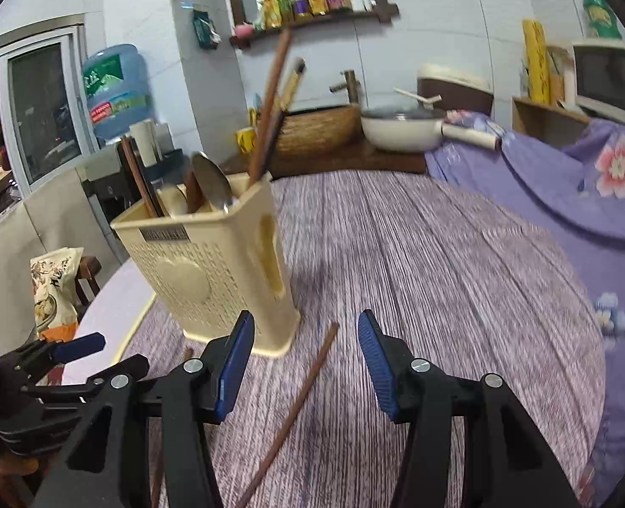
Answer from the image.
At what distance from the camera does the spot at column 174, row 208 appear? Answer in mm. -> 236 mm
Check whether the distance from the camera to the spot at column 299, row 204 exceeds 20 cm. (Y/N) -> Y
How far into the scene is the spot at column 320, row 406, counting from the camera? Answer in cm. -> 18.7 cm
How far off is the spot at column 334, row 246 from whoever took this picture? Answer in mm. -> 371 mm
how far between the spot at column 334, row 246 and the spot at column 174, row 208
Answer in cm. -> 22.2 cm
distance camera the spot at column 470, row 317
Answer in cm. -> 22.7 cm
